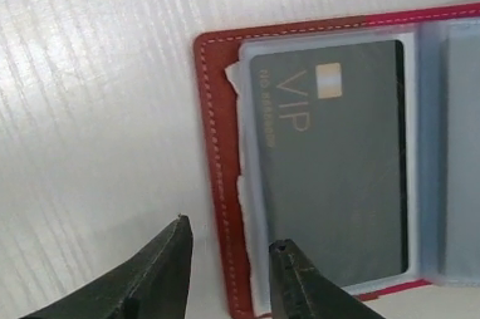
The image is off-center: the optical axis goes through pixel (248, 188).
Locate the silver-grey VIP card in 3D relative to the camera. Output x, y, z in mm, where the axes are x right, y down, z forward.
(26, -29, 163)

